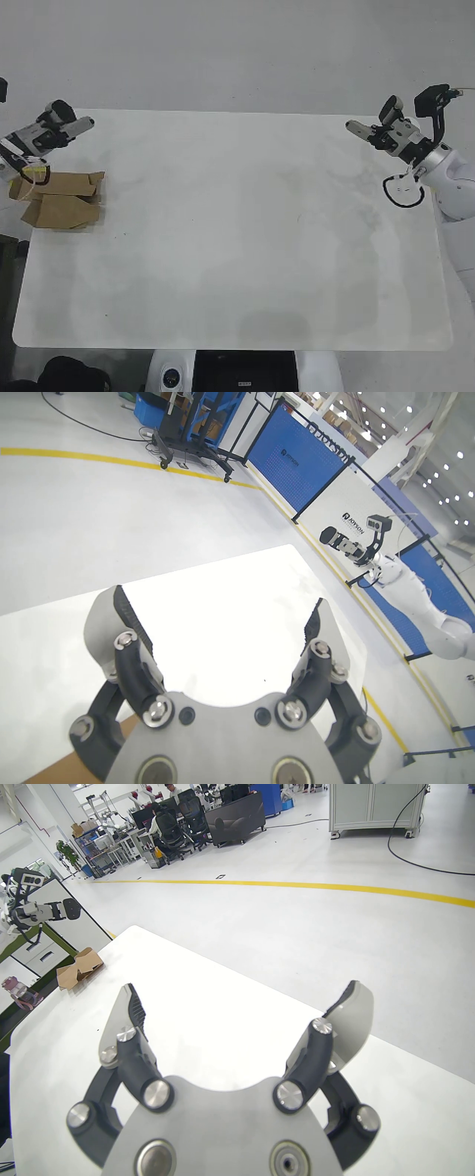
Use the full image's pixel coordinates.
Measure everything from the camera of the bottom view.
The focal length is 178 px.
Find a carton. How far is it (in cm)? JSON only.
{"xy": [78, 968], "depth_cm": 56.7}
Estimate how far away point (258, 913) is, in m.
1.640
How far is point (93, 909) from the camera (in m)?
2.728
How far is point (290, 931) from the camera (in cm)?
136.4
